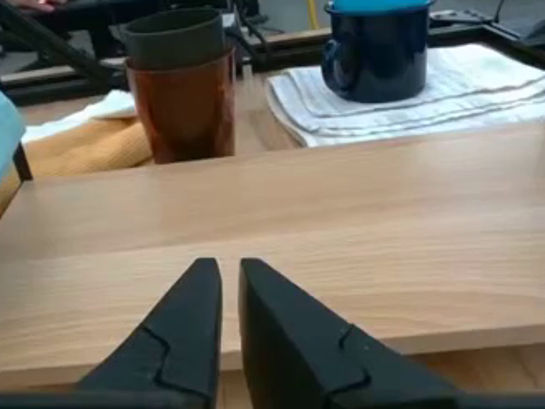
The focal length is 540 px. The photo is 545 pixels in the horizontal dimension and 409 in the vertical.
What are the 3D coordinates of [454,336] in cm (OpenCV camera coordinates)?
(7.8, 5.7, 25.2)

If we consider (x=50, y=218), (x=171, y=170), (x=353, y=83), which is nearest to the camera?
(x=50, y=218)

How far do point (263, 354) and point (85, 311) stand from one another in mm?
203

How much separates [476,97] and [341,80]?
0.125 meters

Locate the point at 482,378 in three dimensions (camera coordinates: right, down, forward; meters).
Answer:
(0.095, 0.080, 0.270)

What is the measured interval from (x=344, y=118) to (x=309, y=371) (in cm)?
46.1

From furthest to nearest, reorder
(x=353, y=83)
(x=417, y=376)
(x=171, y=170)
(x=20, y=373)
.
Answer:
(x=353, y=83)
(x=171, y=170)
(x=20, y=373)
(x=417, y=376)

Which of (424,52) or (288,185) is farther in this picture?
(424,52)

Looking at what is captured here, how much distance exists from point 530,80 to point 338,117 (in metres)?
0.190

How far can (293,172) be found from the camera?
1.251ft

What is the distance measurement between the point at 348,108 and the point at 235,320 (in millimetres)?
324

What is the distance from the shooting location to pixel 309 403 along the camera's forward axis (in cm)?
7.2

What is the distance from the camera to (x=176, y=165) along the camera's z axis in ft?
1.309

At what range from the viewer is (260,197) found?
1.165ft

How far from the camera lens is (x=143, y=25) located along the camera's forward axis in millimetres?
418

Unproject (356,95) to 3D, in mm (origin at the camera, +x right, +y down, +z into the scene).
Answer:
(80, -108, 550)

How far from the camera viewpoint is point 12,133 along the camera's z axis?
0.942 feet

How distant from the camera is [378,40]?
517mm

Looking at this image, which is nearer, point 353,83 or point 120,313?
point 120,313

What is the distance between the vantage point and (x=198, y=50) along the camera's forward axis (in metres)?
0.385

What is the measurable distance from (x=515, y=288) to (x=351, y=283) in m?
0.074

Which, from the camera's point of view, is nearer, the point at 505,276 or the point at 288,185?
the point at 505,276

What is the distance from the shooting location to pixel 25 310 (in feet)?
0.887
